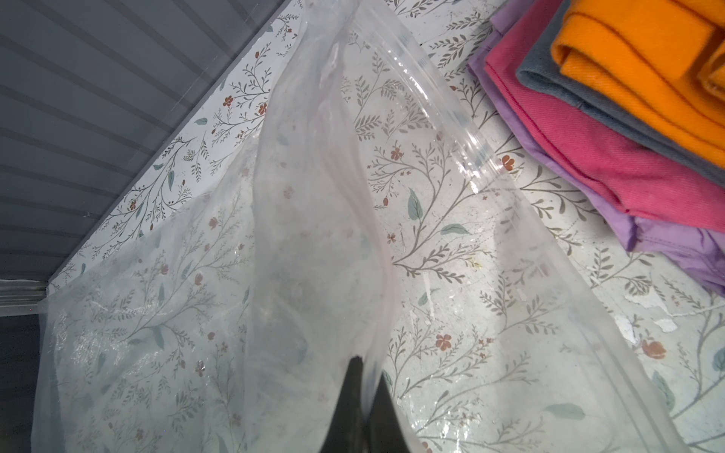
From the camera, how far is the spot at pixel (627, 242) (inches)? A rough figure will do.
About 7 inches from the camera.
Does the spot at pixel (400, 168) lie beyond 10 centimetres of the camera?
Yes.
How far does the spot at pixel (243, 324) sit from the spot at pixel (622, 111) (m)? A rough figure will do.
Close to 0.39 metres.
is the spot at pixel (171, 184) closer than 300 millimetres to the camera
No.
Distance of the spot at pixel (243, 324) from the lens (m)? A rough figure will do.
The depth is 0.31 metres.
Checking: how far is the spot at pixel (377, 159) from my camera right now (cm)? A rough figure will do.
28 centimetres or so.
